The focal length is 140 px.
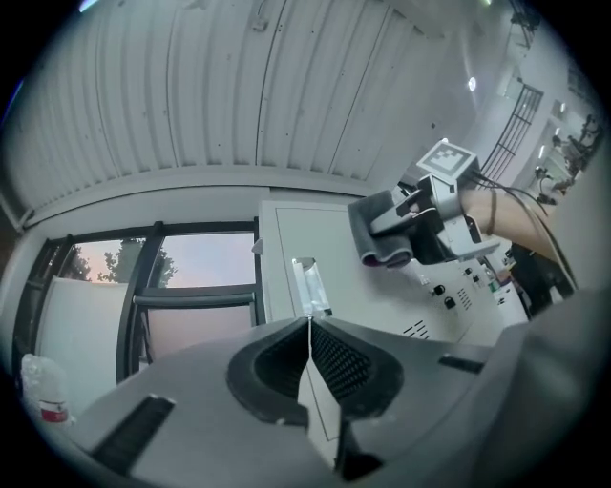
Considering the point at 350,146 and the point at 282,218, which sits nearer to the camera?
the point at 282,218

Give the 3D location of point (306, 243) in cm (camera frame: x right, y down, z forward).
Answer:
(-0.1, -0.2, 28.4)

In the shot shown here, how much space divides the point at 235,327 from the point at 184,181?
1175 mm

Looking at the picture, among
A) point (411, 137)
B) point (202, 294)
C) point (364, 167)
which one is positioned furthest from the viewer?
point (364, 167)

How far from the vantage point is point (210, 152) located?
98.4 cm

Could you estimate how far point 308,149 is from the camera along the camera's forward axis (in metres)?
1.184

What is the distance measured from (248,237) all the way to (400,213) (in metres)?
1.243

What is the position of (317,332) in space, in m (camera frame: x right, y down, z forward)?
(0.007, 0.063, 0.094)

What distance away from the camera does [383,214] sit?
0.205 meters

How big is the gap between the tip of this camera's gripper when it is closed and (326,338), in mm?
29

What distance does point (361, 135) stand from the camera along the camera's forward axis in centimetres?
114.1

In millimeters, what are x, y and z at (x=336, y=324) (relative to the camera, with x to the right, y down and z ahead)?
(20, 54, 89)

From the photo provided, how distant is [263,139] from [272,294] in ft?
4.295

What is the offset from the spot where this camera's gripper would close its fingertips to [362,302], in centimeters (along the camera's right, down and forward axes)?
(8.6, 4.6, 11.7)

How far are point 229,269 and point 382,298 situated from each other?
3.444 ft

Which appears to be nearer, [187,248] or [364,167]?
[187,248]

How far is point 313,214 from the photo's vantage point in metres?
0.349

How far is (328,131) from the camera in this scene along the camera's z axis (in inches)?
42.41

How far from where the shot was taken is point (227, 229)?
120.6cm

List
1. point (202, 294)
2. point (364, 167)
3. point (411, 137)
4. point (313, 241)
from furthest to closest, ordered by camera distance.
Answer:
1. point (364, 167)
2. point (411, 137)
3. point (202, 294)
4. point (313, 241)

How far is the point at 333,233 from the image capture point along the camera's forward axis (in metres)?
0.323

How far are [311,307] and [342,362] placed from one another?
0.140m

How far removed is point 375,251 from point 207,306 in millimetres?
1018

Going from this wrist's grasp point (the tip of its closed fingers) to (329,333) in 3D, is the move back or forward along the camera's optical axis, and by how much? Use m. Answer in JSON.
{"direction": "back", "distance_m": 0.029}

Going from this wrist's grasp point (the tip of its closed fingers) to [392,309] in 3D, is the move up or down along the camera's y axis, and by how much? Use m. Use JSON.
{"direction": "down", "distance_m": 0.066}

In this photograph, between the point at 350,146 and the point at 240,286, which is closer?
the point at 240,286

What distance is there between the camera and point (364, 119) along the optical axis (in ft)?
3.333
